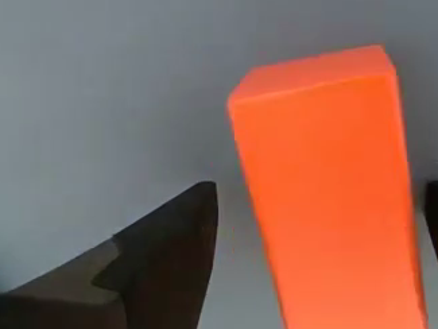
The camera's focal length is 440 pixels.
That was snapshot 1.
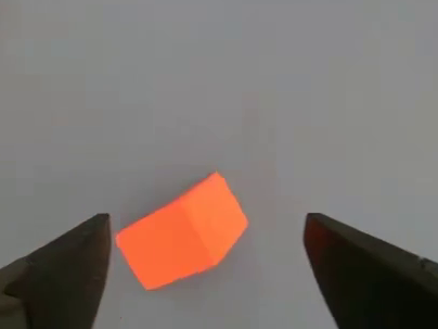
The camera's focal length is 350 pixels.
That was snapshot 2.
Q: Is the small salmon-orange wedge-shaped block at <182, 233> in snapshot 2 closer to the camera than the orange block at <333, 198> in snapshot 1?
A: no
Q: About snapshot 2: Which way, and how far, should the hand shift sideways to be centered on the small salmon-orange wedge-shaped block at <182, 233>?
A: 0.7 cm to the left
